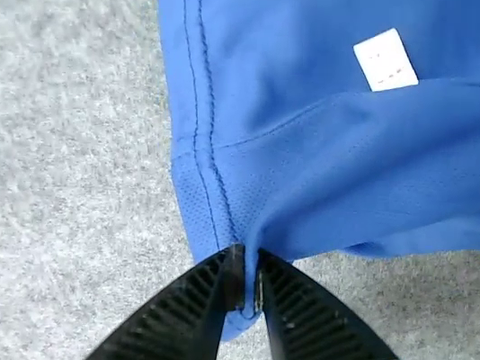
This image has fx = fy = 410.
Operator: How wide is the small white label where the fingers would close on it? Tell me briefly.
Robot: 17 millimetres
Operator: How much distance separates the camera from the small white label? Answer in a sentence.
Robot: I'd estimate 159 millimetres.
